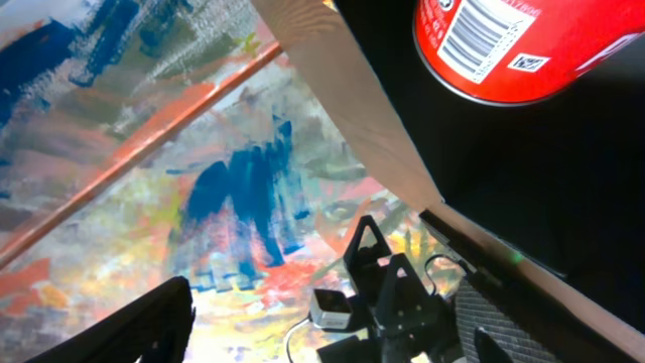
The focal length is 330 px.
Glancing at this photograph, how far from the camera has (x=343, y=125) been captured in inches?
31.39

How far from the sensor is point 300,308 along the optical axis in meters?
1.437

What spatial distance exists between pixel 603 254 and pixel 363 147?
649mm

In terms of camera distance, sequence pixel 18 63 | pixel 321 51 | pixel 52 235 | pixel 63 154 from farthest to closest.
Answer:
pixel 52 235 → pixel 63 154 → pixel 18 63 → pixel 321 51

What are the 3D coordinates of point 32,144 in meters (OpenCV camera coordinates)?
(-0.861, -0.106, 0.973)

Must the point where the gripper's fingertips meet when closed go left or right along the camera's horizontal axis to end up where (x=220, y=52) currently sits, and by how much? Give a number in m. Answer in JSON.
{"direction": "left", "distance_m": 0.315}

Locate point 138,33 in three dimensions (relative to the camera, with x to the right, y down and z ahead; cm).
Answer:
(-53.3, -43.0, 95.5)

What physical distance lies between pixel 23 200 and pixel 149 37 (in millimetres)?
645

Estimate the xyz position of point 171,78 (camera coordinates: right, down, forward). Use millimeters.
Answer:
(-463, -319, 1021)

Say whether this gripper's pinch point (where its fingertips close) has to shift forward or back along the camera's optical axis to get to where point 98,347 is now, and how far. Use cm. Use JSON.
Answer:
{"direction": "back", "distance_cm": 3.4}

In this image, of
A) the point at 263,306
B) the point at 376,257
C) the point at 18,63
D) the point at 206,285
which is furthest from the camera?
the point at 263,306

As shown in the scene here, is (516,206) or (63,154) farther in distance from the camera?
(63,154)

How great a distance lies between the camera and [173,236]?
46.97 inches

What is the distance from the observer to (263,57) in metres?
1.074

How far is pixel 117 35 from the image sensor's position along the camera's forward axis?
940mm

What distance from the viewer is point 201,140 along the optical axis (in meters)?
1.112

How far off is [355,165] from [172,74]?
0.709 metres

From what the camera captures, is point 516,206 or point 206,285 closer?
point 516,206

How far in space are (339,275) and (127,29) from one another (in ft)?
3.840

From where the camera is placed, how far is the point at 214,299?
1.321m

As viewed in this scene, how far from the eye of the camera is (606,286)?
4.71 inches

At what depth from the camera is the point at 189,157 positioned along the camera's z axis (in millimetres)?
1121

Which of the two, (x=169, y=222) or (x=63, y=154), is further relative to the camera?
(x=169, y=222)

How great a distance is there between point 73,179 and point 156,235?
1.034 ft

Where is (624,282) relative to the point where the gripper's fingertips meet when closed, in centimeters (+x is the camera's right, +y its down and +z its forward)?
(11.1, 0.2, 2.3)

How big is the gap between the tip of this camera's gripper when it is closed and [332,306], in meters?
0.321

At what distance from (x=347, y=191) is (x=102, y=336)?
1.252m
